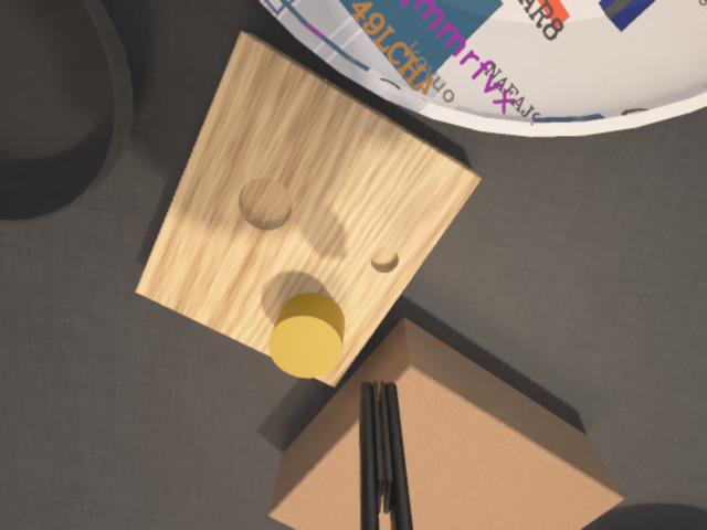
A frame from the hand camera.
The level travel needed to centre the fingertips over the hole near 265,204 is 6cm.
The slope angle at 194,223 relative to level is 0 deg.
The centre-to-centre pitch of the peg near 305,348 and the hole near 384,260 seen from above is 4cm.
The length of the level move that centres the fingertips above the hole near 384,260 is 2cm.
